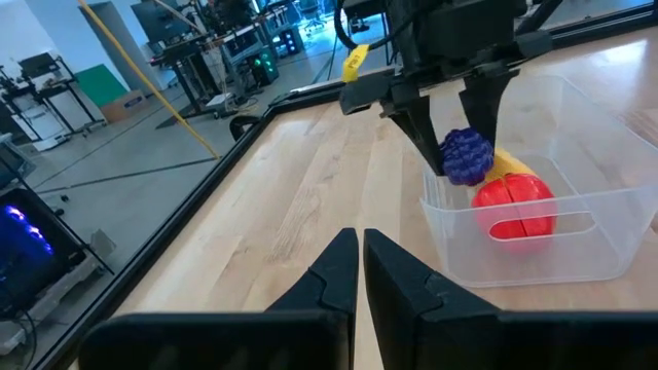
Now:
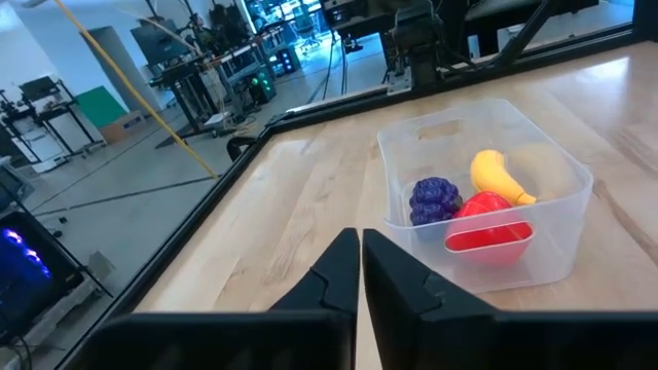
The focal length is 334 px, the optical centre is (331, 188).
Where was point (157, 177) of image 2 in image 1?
[159, 157]
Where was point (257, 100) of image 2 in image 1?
[259, 81]
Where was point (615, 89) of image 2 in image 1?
[631, 73]
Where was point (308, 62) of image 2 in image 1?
[312, 43]
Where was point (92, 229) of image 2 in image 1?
[93, 208]
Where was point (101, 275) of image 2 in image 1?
[103, 253]
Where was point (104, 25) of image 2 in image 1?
[103, 1]
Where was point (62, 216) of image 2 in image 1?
[63, 194]
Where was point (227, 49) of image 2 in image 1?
[230, 29]
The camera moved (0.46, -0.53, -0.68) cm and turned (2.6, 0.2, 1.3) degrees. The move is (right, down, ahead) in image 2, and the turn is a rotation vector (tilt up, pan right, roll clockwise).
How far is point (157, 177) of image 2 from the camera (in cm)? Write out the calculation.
Match in image 1: (159, 157)
Lens distortion: small
Corrected for the turn = (159, 157) rotated by (-2.6, -0.2, -1.3) degrees = (158, 176)
Parallax in x = 158 - 157 = 1 px, too small to triangulate
Depth: about 343.6 cm
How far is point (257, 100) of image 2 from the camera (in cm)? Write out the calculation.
Match in image 1: (259, 81)
Lens distortion: small
Corrected for the turn = (259, 81) rotated by (-2.6, -0.2, -1.3) degrees = (257, 99)
Parallax in y = 99 - 100 = -1 px, too small to triangulate
Depth: about 398.4 cm
